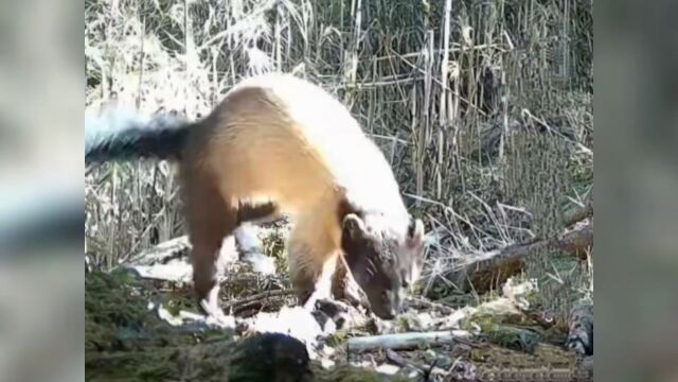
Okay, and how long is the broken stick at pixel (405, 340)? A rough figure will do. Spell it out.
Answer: seventeen centimetres
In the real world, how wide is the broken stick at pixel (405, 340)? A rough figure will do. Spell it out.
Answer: two centimetres
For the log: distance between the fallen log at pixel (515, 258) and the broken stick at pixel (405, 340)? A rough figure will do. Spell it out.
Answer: nineteen centimetres
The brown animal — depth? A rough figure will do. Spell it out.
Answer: one hundred seventy-one centimetres
